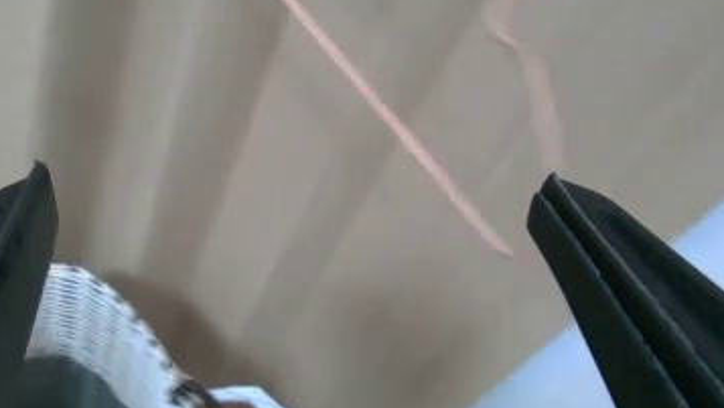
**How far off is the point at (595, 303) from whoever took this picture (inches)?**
6.4 inches

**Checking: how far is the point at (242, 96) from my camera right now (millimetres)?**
712 millimetres

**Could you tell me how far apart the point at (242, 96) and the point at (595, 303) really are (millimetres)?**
596 millimetres

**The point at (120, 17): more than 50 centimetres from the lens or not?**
Yes

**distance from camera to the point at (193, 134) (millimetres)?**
745 millimetres

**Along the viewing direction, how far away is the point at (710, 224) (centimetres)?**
83.2 centimetres

